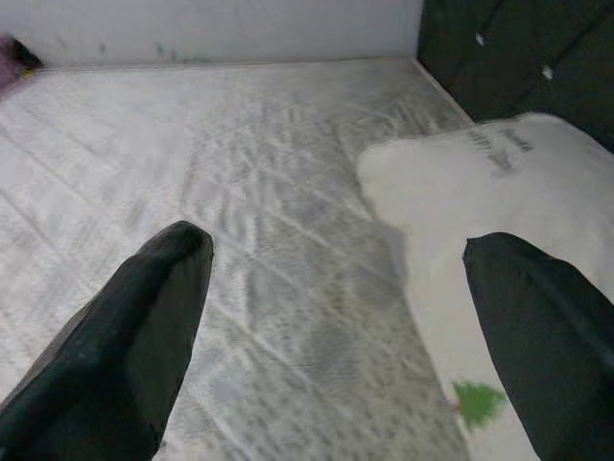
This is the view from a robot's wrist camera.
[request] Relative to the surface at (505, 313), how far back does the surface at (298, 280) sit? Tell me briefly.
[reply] It's 45.7 cm farther away.
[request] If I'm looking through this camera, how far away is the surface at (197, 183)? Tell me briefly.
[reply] About 72.9 cm.
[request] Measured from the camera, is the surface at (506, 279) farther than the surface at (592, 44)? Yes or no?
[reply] no
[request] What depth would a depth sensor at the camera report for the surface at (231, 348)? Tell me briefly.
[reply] Somewhere near 46.2 cm.
